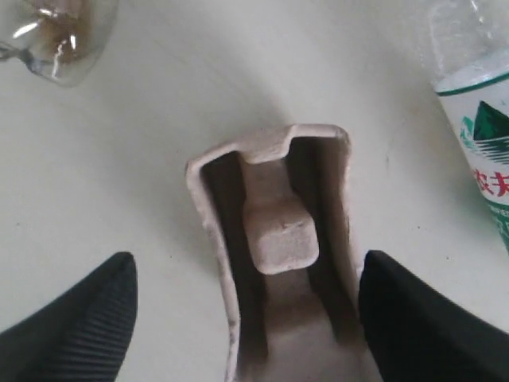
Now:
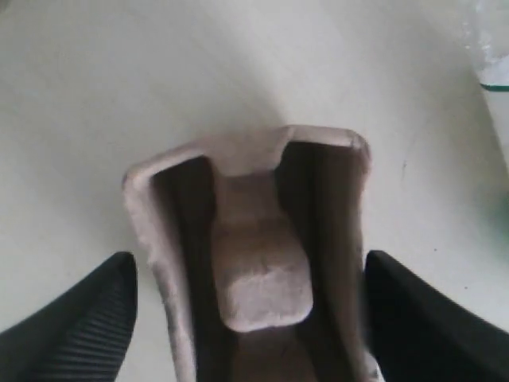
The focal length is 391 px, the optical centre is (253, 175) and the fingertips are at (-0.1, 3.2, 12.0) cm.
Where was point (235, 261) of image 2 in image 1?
[262, 222]
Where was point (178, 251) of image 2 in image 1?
[219, 223]
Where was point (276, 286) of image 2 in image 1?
[291, 238]
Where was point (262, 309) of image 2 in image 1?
[283, 256]
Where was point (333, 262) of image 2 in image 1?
[334, 227]
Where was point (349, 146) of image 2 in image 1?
[335, 136]
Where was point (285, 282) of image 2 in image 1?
[297, 235]
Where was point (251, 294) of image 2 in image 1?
[274, 245]
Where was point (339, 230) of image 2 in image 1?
[335, 200]
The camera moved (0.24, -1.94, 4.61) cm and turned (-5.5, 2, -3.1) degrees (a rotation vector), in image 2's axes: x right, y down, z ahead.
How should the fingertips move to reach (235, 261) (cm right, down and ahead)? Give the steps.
In image 1: (262, 222)
Lens distortion: small
Without the rotation = (262, 222) rotated by (5.5, -2, 3.1) degrees = (247, 184)
Disparity in y = 184 - 261 = -77 px
Pixels from centre = 184 - 175 = 9 px
Depth = (focal length · move down - pixels from centre · move ahead) / disparity = (391 · (-1.94) - 9 · 4.61) / (-77) = (-758.54 - 41.49) / (-77) = -800.03 / (-77) = 10.4 cm
Right of the camera = (x - centre x) · depth / focal length = (235 - 253) · 10.4 / 391 = -0.5 cm
Down from the camera = (y - centre y) · depth / focal length = (261 - 175) · 10.4 / 391 = 2.3 cm
Offset = (right, down, depth) - fingertips = (-0.5, 2.3, 10.4) - (-0.1, 3.2, 12.0) = (-0.4, -0.9, -1.6) cm
If I closed now, would that point be between the fingertips? maybe
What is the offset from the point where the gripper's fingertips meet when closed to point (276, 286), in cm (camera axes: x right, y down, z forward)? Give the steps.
In image 1: (291, 238)
Lens distortion: small
Without the rotation = (291, 238) rotated by (5.5, -2, 3.1) degrees = (275, 201)
Disparity in y = 201 - 286 = -85 px
Pixels from centre = 201 - 175 = 26 px
Depth = (focal length · move down - pixels from centre · move ahead) / disparity = (391 · (-1.94) - 26 · 4.61) / (-85) = (-758.54 - 119.86) / (-85) = -878.4 / (-85) = 10.3 cm
Right of the camera = (x - centre x) · depth / focal length = (276 - 253) · 10.3 / 391 = 0.6 cm
Down from the camera = (y - centre y) · depth / focal length = (286 - 175) · 10.3 / 391 = 2.9 cm
Offset = (right, down, depth) - fingertips = (0.6, 2.9, 10.3) - (-0.1, 3.2, 12.0) = (0.7, -0.3, -1.7) cm
If I closed now, would that point be between the fingertips? yes
